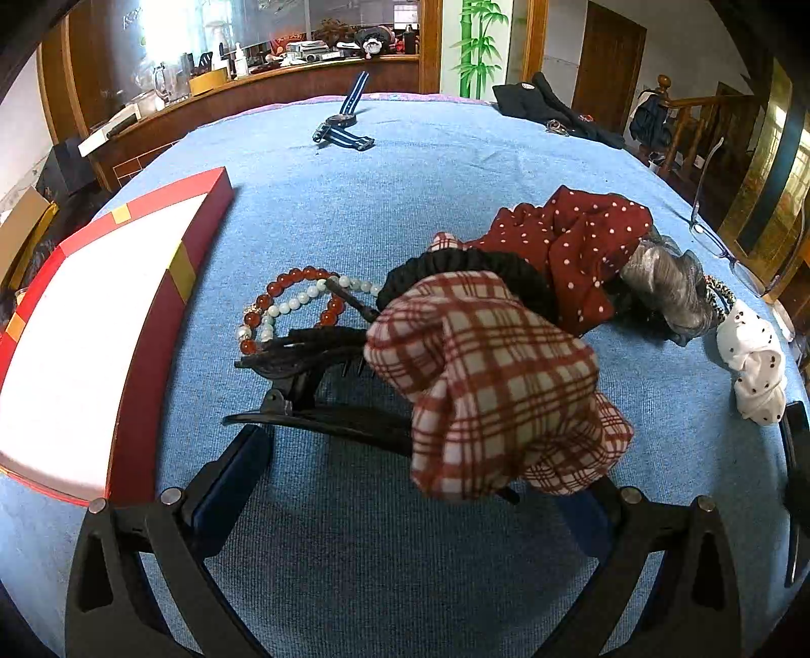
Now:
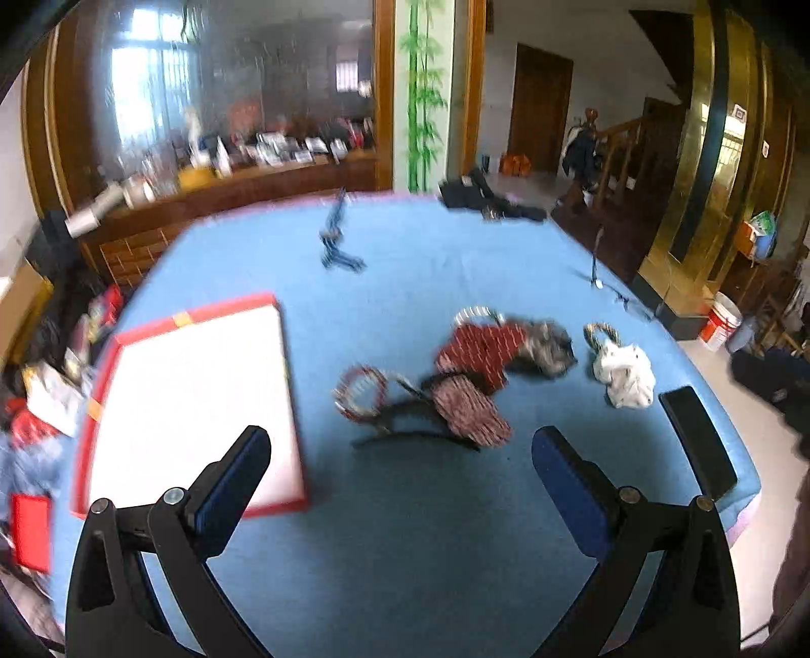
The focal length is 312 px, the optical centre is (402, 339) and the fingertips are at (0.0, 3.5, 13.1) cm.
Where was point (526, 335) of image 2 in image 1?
[648, 233]
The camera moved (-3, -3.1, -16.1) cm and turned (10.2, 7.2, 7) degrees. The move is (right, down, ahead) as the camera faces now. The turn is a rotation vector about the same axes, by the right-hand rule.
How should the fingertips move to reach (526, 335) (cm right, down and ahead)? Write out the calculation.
In image 1: (648, 233)
Lens distortion: too large to triangulate
Estimated depth: about 27.5 cm
Right of the camera: about 11.6 cm
Down from the camera: about -0.4 cm
Offset = (right, down, depth) - fingertips = (11.6, -0.4, 27.5) - (0.0, 3.5, 13.1) = (11.6, -3.9, 14.4) cm
Between the fingers? no
